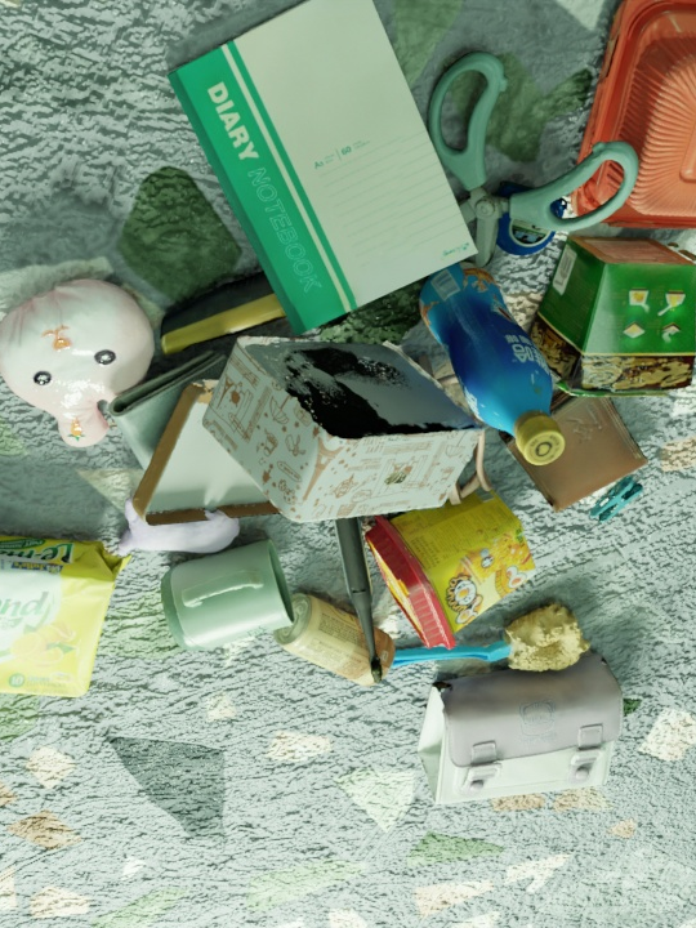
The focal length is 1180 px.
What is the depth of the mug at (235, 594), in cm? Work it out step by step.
Edge pixels: (164, 612), (286, 578)
Actual span ≈ 11.4 cm
Span in the image = √((286 - 164)² + (612 - 578)²) = 127 px
Distance from the camera = focal length × actual span / span in the image = 1180 × 11.4 / 127 = 105.9 cm
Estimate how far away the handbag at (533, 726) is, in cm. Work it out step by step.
Edge pixels: (418, 752), (623, 712)
Actual span ≈ 22.5 cm
Span in the image = √((623 - 418)² + (752 - 712)²) = 209 px
Distance from the camera = focal length × actual span / span in the image = 1180 × 22.5 / 209 = 127.0 cm
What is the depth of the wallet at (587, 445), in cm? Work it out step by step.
Edge pixels: (526, 473), (621, 417)
Actual span ≈ 10.1 cm
Span in the image = √((621 - 526)² + (473 - 417)²) = 110 px
Distance from the camera = focal length × actual span / span in the image = 1180 × 10.1 / 110 = 108.3 cm
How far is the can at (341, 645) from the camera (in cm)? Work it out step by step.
Edge pixels: (293, 621), (391, 665)
Actual span ≈ 10.5 cm
Span in the image = √((391 - 293)² + (665 - 621)²) = 107 px
Distance from the camera = focal length × actual span / span in the image = 1180 × 10.5 / 107 = 115.8 cm
